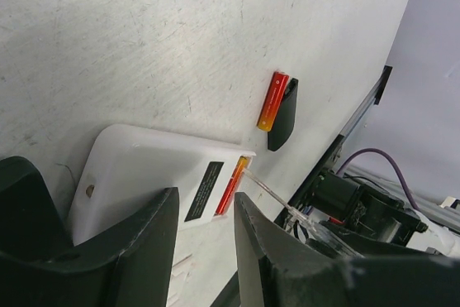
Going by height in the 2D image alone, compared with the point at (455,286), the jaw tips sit higher.
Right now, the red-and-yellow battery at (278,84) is 12 cm from the gripper tips.
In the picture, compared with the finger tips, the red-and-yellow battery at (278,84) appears higher.
